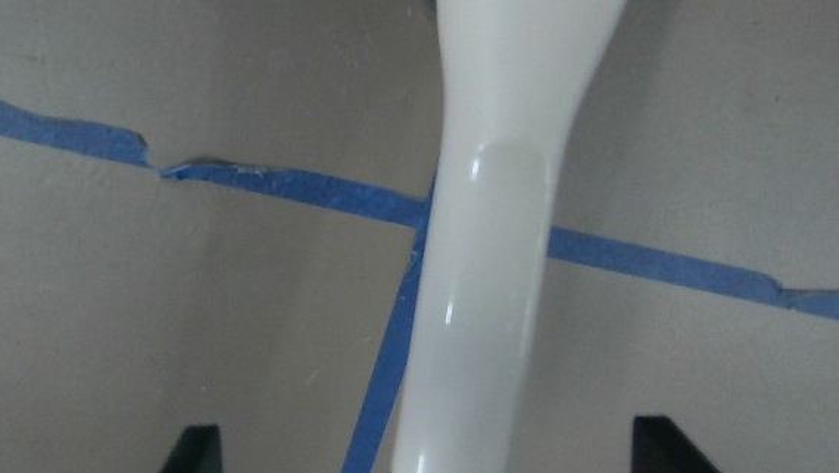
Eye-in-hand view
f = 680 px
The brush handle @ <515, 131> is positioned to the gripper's right.
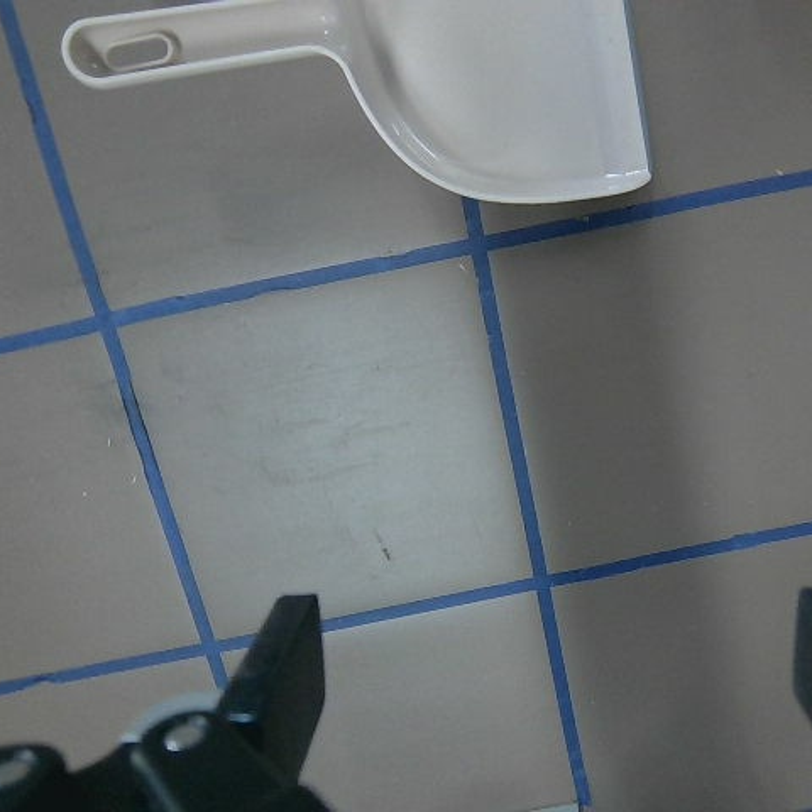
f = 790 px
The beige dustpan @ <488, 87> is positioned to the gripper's left.
